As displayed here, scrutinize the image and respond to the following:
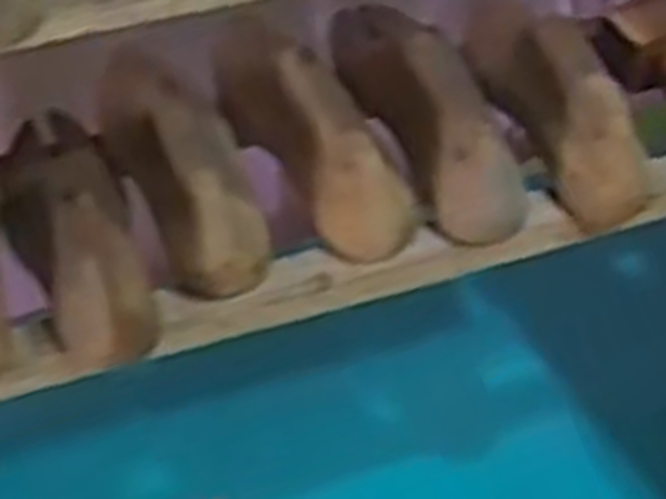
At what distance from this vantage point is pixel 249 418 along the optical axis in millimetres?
1000

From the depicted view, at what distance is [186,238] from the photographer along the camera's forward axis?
712mm

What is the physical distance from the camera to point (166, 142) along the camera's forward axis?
2.396 ft

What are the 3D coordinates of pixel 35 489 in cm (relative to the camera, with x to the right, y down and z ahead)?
(-22.2, 18.0, 96.3)

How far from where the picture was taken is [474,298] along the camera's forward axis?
1.05 metres

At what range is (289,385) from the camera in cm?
102.4

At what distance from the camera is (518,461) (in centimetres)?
92.0

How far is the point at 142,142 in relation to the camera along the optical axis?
0.75m

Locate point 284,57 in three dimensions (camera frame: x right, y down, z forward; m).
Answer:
(-0.028, -0.111, 0.765)

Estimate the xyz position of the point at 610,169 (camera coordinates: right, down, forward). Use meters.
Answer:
(0.158, -0.045, 0.725)

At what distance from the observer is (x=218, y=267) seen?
2.286 ft

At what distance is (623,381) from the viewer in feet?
3.36
